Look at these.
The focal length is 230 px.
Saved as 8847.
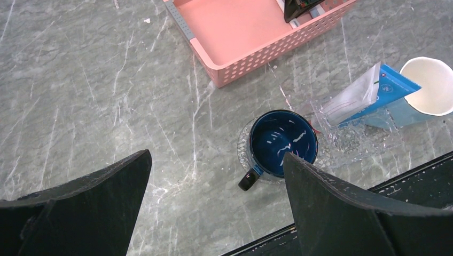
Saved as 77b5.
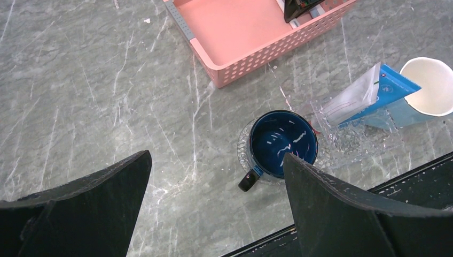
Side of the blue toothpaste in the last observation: right.
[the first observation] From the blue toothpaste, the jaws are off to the left as seen in the photo.
